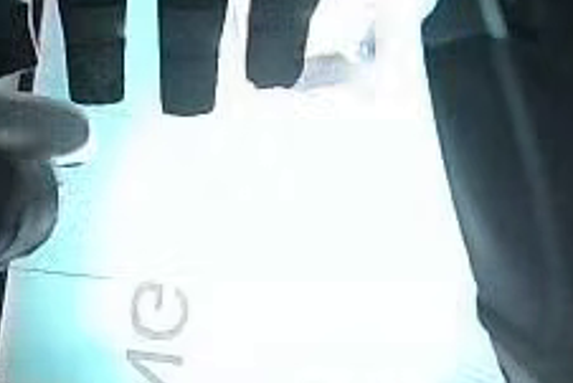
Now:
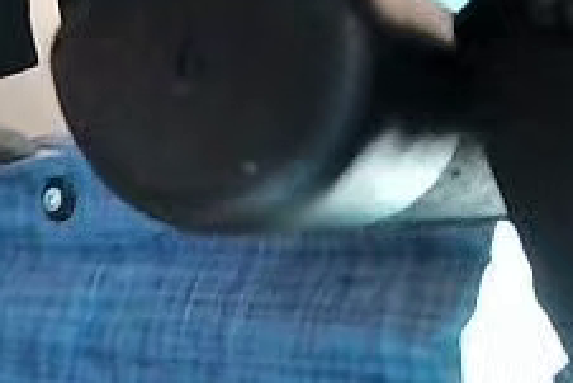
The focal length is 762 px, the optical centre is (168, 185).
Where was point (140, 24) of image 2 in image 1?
moved
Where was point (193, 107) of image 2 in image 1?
moved
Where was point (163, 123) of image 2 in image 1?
moved
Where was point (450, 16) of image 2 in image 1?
on the gripper
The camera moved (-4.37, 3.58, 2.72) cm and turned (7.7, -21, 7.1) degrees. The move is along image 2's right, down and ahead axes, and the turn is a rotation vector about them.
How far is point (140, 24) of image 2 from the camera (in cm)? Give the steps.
Same point in image 1: it moved, so can't triangulate
Depth ≈ 6.9 cm
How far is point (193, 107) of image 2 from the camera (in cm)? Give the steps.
Same point in image 1: it moved, so can't triangulate
Depth ≈ 6.8 cm
